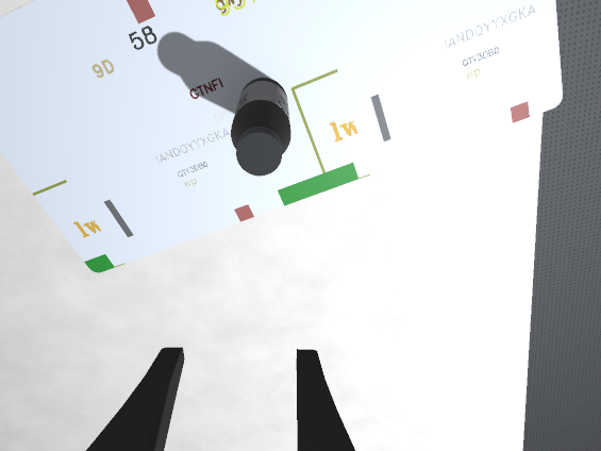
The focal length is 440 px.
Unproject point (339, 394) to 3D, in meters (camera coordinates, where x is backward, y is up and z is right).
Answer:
(-0.608, -0.234, 0.054)

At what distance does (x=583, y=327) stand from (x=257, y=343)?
152.1 cm

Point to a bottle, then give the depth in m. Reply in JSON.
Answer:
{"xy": [261, 127], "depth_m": 0.288}

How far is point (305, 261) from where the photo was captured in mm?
495

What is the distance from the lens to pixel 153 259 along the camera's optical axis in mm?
483

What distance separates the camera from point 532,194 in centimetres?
46.8

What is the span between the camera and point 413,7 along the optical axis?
0.372m

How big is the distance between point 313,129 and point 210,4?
139mm

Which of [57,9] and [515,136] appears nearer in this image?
[57,9]

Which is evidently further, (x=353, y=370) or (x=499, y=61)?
(x=353, y=370)

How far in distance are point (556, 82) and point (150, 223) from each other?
420mm

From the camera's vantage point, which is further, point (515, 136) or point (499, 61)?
point (515, 136)

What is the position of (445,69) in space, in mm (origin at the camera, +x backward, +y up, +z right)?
(-399, 141, 131)

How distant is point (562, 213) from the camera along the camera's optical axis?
4.479 ft

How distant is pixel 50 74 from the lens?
0.382 m

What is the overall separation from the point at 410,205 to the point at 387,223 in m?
0.030

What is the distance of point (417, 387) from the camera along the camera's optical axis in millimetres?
609

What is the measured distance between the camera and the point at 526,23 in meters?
0.384
